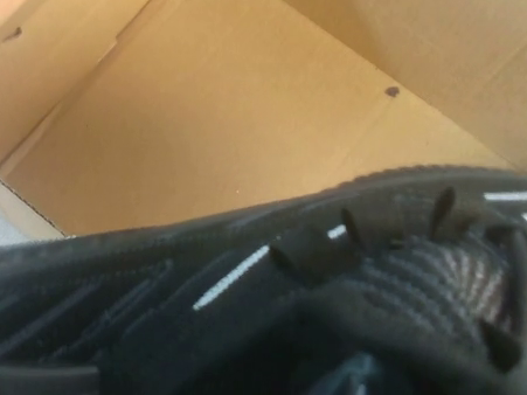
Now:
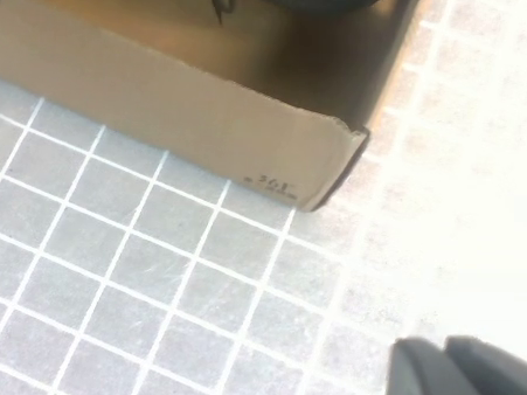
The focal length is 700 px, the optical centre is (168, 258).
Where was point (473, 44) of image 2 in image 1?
out of view
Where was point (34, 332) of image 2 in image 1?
out of view
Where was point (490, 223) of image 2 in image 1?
out of view
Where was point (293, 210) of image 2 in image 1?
out of view
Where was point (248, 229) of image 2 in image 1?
out of view
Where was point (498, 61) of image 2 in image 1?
out of view
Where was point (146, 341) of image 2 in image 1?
out of view
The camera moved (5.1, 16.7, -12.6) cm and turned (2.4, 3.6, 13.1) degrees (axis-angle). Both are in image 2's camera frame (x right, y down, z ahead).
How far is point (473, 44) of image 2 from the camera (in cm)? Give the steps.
Match in image 1: out of view, so can't triangulate
Estimated depth ≈ 51.9 cm
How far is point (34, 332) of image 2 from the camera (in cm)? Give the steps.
Match in image 1: out of view, so can't triangulate
Estimated depth ≈ 45.4 cm
